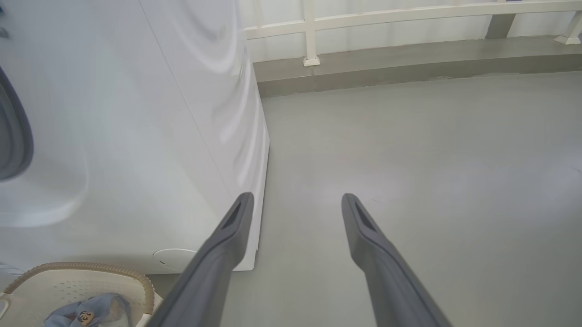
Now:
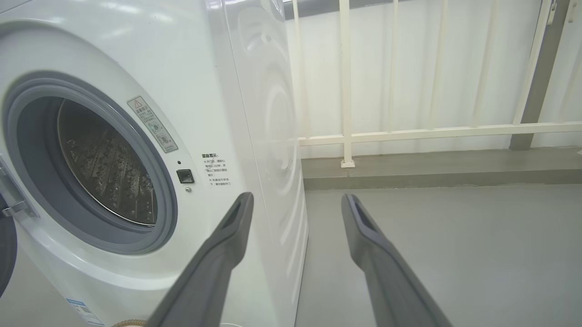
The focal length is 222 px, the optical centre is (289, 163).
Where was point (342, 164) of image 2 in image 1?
[305, 62]
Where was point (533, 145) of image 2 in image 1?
[509, 34]
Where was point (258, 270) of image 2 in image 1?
[178, 177]
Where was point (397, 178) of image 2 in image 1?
[367, 74]
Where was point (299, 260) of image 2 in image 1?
[258, 170]
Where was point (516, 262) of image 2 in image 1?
[489, 149]
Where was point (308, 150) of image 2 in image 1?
[263, 47]
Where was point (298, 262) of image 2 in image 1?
[257, 171]
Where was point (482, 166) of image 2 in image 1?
[458, 56]
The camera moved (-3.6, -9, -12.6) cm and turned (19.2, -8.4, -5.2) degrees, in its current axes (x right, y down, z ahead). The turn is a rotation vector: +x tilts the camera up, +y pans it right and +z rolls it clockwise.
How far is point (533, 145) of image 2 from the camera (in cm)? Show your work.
In image 1: (509, 34)
Lens distortion: too large to triangulate
Estimated depth ≈ 100.4 cm
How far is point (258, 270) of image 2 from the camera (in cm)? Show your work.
In image 1: (178, 177)
Lens distortion: small
Corrected for the turn = (178, 177) rotated by (-19.2, 8.4, 5.2) degrees = (206, 244)
Shift in x = 206 − 258 = -52 px
Pixels from centre = 206 − 289 = -83 px
Depth = (focal length × move right − pixels from centre × move ahead) ÷ shift = (222 × (-3.6) − (-83) × (-12.6)) ÷ (-52) = (-799.2 − 1045.8) ÷ (-52) = -1845 ÷ (-52) = 35.5 cm
